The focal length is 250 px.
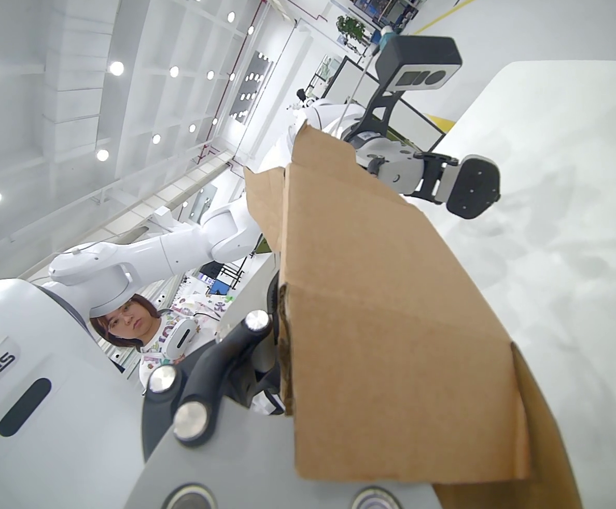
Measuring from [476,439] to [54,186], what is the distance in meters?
5.554

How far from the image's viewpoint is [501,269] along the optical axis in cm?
26.9

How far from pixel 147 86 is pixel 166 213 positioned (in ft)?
7.646

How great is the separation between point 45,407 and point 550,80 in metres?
0.775

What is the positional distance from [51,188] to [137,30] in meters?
2.827

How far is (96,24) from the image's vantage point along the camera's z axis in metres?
2.804

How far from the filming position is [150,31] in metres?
3.417

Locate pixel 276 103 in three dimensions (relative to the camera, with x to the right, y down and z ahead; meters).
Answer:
(-0.699, -3.295, 5.123)

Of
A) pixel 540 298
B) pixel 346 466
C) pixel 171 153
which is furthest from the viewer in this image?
pixel 171 153

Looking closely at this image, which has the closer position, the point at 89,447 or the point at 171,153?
the point at 89,447

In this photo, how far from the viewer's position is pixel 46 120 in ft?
9.944

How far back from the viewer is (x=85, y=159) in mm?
3808

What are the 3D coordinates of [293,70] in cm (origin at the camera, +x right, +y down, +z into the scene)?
(-29.3, -374.5, 474.1)

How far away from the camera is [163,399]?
6.2cm

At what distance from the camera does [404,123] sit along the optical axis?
3.761 ft

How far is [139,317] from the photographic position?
0.869m

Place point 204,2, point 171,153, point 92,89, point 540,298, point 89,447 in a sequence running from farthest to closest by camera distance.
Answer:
point 171,153, point 204,2, point 92,89, point 89,447, point 540,298

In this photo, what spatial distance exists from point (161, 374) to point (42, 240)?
559.7 centimetres

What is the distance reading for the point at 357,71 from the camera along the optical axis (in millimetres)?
1286

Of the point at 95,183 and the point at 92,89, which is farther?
the point at 95,183

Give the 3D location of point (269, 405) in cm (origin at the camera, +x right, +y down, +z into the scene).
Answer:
(-13.4, 51.9, 84.5)

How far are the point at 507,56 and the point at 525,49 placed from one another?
11.2cm

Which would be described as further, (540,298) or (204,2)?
(204,2)
